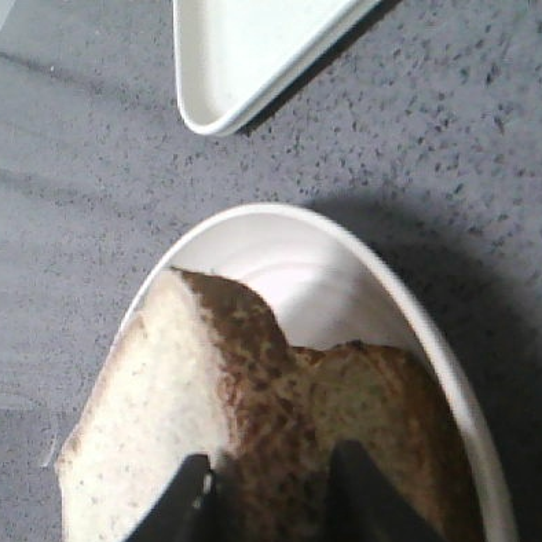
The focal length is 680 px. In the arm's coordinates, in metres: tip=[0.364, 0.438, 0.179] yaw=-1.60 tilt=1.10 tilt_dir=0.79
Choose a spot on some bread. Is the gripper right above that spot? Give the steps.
Bread: at (202, 374)
Where the gripper would land: (450, 500)
Error right in the picture ≈ -0.016 m
Error up in the picture ≈ 0.024 m
Picture right, in the arm's axes = (cos(yaw), sin(yaw)) = (cos(-1.60), sin(-1.60)) = (-0.029, -1.000)
Picture up, in the arm's axes = (-sin(yaw), cos(yaw)) = (1.000, -0.029)
Move = error right * picture right + error up * picture up = -0.016 * (-0.029, -1.000) + 0.024 * (1.000, -0.029) = (0.024, 0.015) m
Goal = tip + move = (0.364, 0.438) + (0.024, 0.015) = (0.388, 0.453) m
Length of the move = sqrt(0.024^2 + 0.015^2) = 0.028 m
Lined up (within 0.02 m)? 0.028 >= 0.02, so no
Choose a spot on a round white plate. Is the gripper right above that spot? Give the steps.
Round white plate: at (330, 292)
Where the gripper would land: (450, 500)
Error right in the picture ≈ -0.041 m
Error up in the picture ≈ 0.058 m
Picture right, in the arm's axes = (cos(yaw), sin(yaw)) = (cos(-1.60), sin(-1.60)) = (-0.029, -1.000)
Picture up, in the arm's axes = (-sin(yaw), cos(yaw)) = (1.000, -0.029)
Move = error right * picture right + error up * picture up = -0.041 * (-0.029, -1.000) + 0.058 * (1.000, -0.029) = (0.059, 0.039) m
Goal = tip + move = (0.364, 0.438) + (0.059, 0.039) = (0.423, 0.477) m
Length of the move = sqrt(0.059^2 + 0.039^2) = 0.071 m
Lined up (within 0.02 m)? 0.071 >= 0.02, so no
